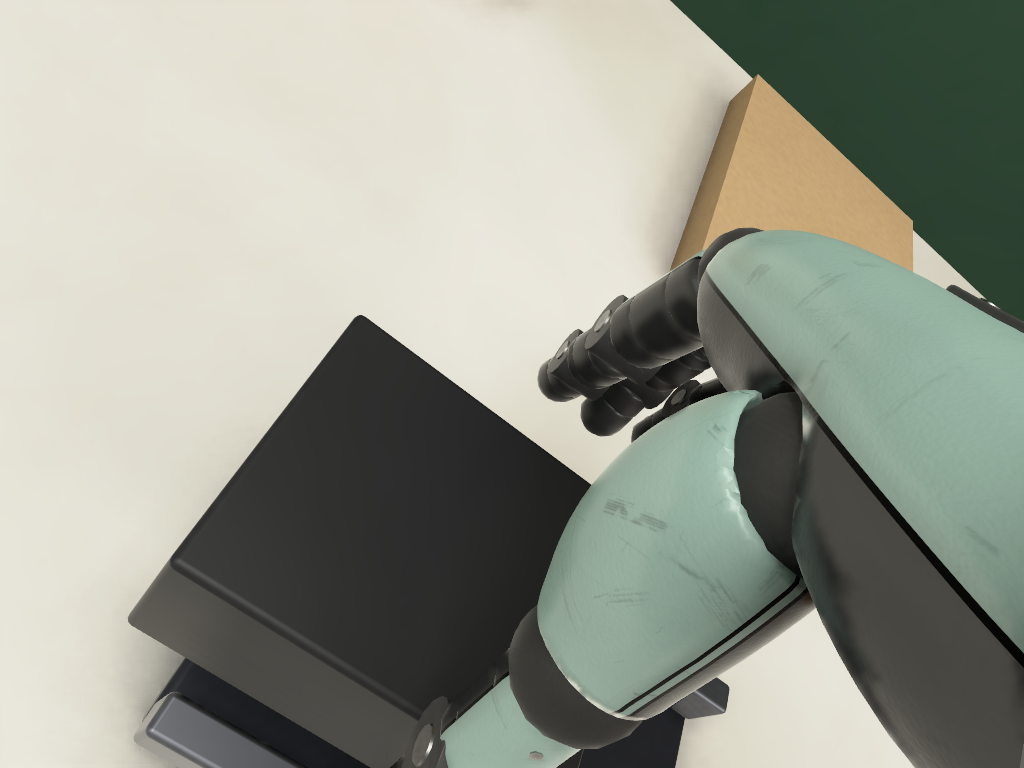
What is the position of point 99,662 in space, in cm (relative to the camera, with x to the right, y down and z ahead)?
(-11.8, 8.0, 21.6)

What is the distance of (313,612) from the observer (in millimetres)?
154

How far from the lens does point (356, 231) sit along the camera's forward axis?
339 mm

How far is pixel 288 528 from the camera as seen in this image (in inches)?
6.25

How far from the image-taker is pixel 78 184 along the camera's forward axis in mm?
278

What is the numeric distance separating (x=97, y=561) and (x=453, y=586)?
0.12 m

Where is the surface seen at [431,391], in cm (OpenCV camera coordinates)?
(-2.1, 0.2, 19.4)

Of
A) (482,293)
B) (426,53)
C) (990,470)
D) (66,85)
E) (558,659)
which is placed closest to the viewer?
(990,470)

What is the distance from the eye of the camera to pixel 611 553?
0.310 ft

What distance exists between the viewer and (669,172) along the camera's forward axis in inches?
20.07

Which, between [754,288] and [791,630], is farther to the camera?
[791,630]

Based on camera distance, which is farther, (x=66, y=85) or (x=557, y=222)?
(x=557, y=222)

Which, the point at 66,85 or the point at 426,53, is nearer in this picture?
the point at 66,85

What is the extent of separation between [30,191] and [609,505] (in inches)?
10.37

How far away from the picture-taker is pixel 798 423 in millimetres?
85

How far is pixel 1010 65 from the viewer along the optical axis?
91.0 cm

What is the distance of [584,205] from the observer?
0.44 m

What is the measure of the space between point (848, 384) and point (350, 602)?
11.5 cm

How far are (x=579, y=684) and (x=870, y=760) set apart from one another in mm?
340

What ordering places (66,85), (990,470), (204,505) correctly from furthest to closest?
(66,85)
(204,505)
(990,470)

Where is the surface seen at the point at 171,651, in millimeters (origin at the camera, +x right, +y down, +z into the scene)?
(-102, 80, 227)

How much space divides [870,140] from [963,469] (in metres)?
1.11
